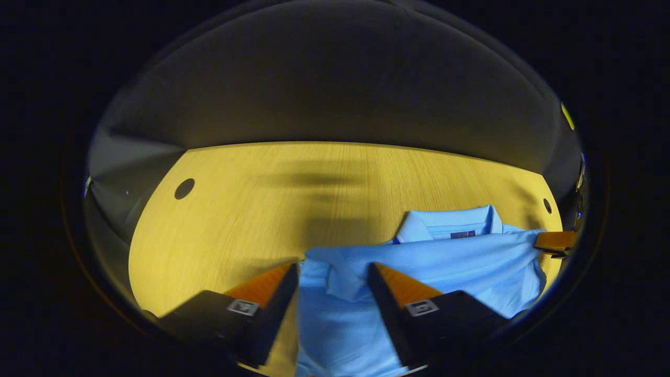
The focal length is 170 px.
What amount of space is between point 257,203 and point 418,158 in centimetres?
26.7

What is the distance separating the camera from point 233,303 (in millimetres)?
57

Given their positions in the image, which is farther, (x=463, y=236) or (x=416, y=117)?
(x=416, y=117)

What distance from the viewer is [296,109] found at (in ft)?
0.697

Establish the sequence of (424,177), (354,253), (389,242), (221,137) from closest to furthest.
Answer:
(354,253)
(389,242)
(424,177)
(221,137)

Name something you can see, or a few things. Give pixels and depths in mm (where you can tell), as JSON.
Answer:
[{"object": "collar", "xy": [445, 222], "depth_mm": 171}, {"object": "black cloth wall", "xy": [324, 94]}, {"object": "light blue polo shirt", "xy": [419, 262], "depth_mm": 132}, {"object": "wooden table", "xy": [251, 209], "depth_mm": 206}]

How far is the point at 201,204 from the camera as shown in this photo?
21.3 cm

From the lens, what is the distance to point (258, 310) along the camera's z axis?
0.190 ft

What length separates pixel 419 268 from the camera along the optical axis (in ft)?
0.419

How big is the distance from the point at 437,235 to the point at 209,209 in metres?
0.322

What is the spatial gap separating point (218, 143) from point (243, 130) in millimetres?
97

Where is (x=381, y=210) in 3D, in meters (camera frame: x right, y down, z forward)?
(0.058, 0.024, 0.199)

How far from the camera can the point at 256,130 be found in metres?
0.258

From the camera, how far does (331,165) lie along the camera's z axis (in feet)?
0.824

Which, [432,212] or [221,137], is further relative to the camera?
[221,137]

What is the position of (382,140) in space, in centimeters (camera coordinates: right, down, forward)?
(8.2, -10.2, 26.3)

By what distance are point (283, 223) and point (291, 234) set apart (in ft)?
0.063

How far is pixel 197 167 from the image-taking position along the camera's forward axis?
275 millimetres
